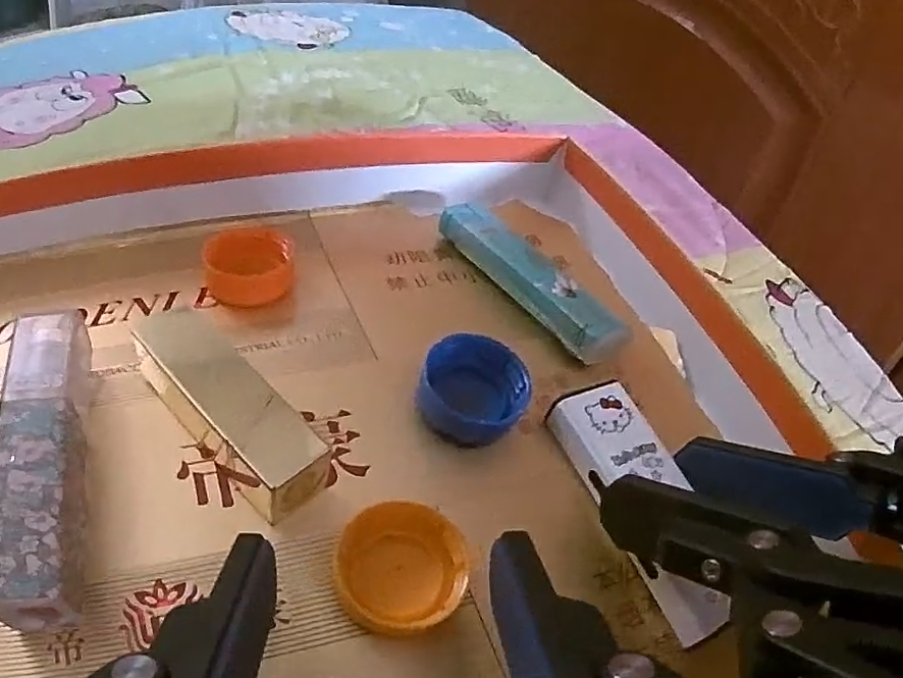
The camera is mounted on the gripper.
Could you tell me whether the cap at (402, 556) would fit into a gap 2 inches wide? Yep.
